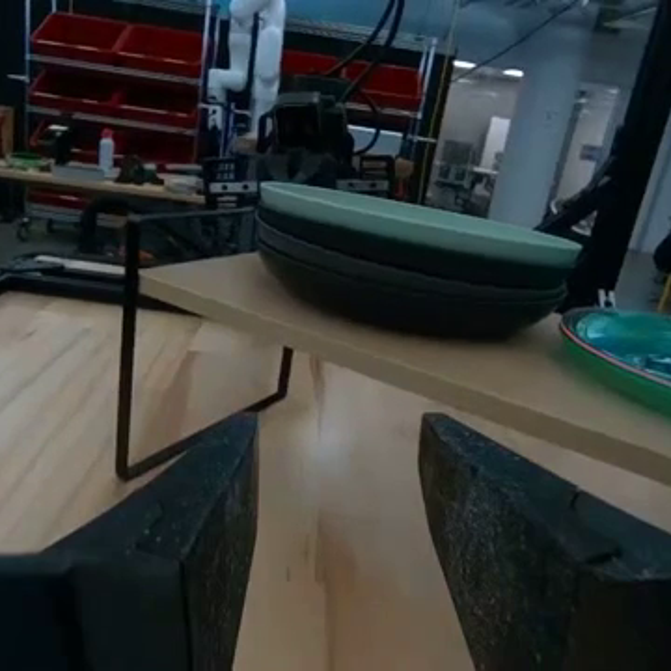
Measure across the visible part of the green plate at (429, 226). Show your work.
Real span: about 17.7 cm
Edge pixels: (262, 194), (576, 256)
Span in the image = sqrt((576 - 262)^2 + (256 - 194)^2) = 320 px
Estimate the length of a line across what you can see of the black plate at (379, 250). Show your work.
Real span: about 16.5 cm
Edge pixels: (270, 226), (562, 285)
Span in the image = sqrt((562 - 270)^2 + (285 - 226)^2) = 298 px
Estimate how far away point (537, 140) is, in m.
4.402
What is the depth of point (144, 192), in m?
2.688
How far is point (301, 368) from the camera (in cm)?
65.3
